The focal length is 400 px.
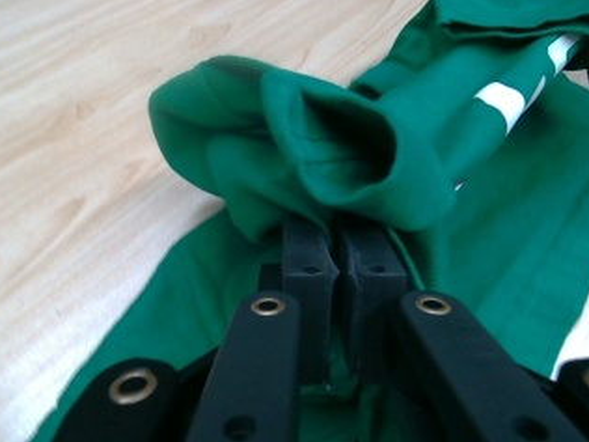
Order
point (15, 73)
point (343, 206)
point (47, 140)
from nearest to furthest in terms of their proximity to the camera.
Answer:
1. point (343, 206)
2. point (47, 140)
3. point (15, 73)

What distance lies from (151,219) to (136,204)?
1.3 cm

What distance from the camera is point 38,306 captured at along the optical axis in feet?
0.59

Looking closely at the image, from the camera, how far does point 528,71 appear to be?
0.16 meters

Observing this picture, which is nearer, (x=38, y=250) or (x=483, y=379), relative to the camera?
(x=483, y=379)

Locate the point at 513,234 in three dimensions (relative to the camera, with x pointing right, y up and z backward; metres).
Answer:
(0.113, -0.007, -0.210)

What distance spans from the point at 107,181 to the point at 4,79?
0.12m

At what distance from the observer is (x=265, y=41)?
0.29 metres

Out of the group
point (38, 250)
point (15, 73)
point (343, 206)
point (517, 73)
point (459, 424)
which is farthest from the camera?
point (15, 73)

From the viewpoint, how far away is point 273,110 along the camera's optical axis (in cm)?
9.8

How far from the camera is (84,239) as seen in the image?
198 millimetres

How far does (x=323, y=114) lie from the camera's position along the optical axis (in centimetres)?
10.5

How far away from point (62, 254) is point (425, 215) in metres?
0.17

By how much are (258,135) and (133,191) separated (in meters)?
0.12

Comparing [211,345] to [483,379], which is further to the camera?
[211,345]

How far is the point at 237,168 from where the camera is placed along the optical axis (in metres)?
0.11

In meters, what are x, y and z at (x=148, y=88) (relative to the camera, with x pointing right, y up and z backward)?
(-0.095, 0.086, -0.257)

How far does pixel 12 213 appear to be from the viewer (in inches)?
8.02

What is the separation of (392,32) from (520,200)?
15.9 centimetres

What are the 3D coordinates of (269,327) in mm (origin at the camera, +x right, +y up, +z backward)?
(-4, -17, -66)

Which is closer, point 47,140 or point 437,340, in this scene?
point 437,340

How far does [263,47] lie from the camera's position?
11.22 inches

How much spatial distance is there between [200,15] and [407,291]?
0.29m
